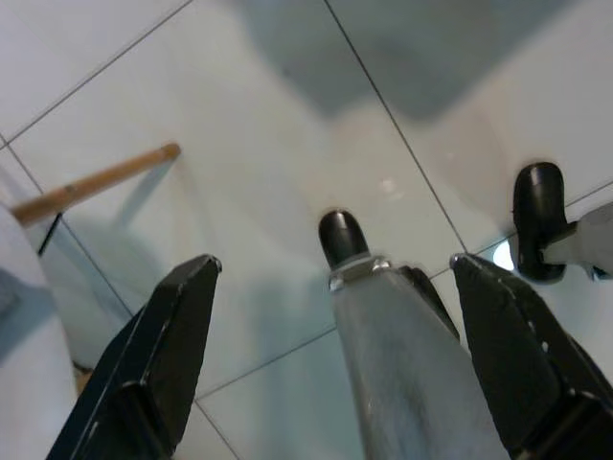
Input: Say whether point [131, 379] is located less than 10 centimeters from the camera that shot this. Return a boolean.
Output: True
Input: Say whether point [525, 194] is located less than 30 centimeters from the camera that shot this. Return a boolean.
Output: False
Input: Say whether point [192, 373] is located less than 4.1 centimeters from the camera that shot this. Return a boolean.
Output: False
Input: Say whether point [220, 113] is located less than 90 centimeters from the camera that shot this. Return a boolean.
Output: True
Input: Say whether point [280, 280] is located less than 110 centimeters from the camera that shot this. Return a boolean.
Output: True
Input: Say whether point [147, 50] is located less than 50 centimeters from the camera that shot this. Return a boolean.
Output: False
